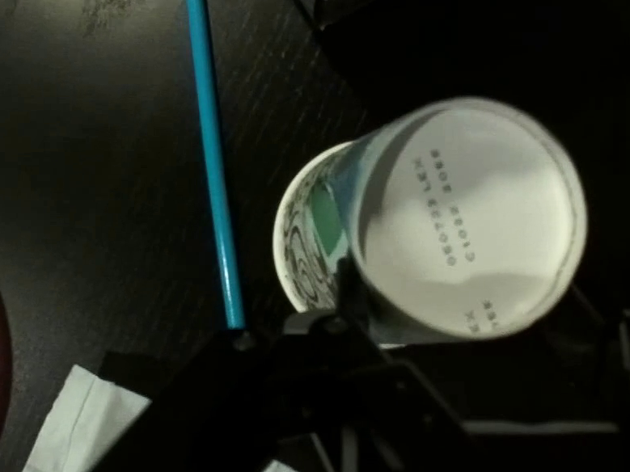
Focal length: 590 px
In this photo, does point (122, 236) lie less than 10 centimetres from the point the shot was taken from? nope
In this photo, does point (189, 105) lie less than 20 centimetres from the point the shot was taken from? nope
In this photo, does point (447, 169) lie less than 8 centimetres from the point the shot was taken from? nope
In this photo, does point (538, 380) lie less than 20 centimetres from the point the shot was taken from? nope
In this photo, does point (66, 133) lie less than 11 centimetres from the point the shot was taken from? nope
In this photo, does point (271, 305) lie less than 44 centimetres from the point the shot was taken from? yep
